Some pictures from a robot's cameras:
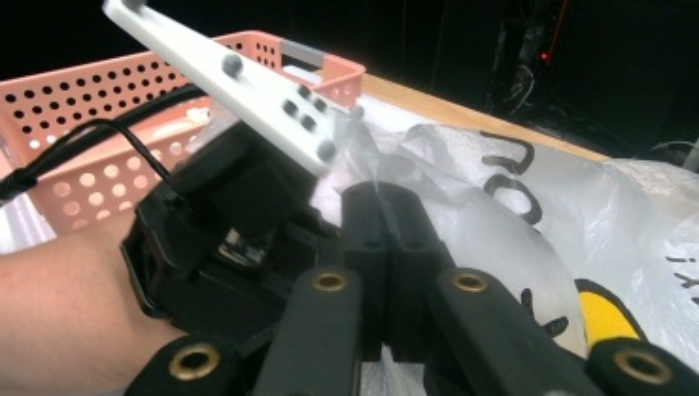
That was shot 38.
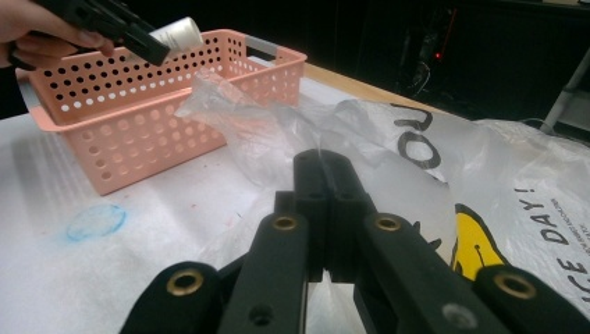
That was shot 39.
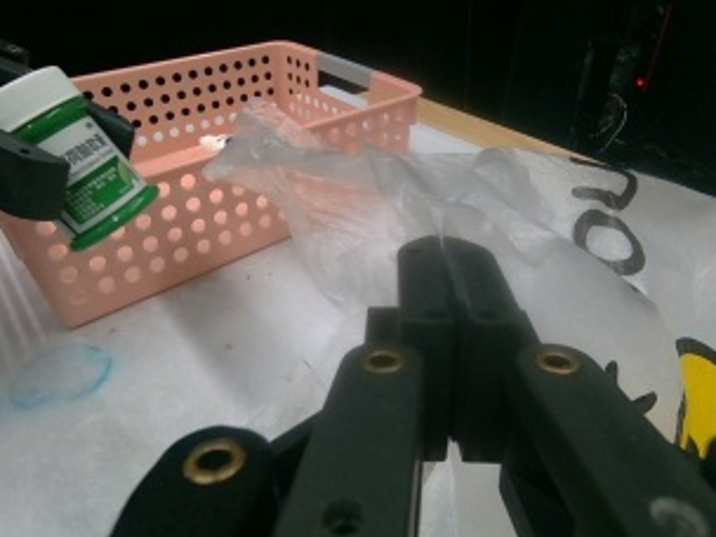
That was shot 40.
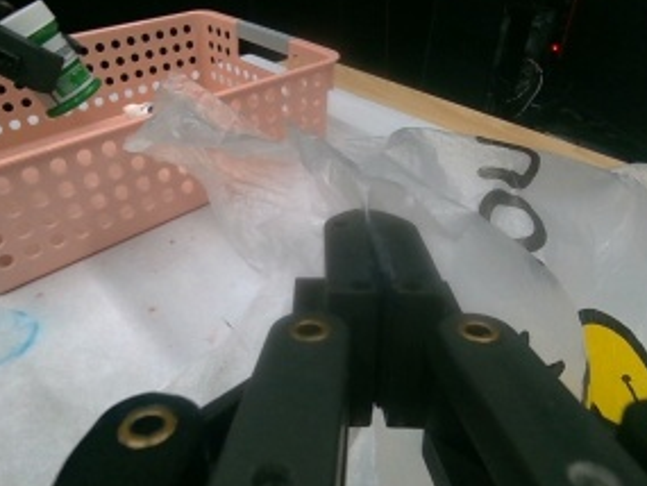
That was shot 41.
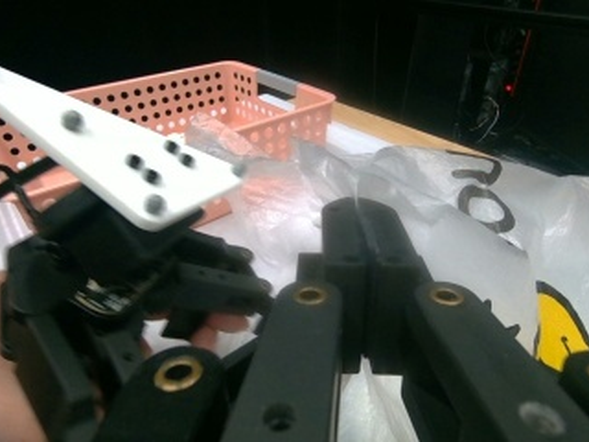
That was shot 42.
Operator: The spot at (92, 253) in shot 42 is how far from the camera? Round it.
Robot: around 15 centimetres
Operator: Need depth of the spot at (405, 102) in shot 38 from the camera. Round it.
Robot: around 54 centimetres
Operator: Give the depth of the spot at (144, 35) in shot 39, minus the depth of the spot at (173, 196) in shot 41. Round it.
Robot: -5 centimetres
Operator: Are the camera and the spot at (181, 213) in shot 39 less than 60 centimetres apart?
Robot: yes
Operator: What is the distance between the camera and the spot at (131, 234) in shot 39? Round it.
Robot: around 26 centimetres
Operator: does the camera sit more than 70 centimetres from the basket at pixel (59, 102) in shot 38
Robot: no
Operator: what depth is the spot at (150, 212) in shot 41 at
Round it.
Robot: around 33 centimetres
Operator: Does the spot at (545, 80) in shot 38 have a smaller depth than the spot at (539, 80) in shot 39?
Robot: no
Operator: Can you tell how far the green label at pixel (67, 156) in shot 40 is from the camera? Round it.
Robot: around 18 centimetres
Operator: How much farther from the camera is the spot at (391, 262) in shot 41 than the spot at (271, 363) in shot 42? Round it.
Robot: 3 centimetres
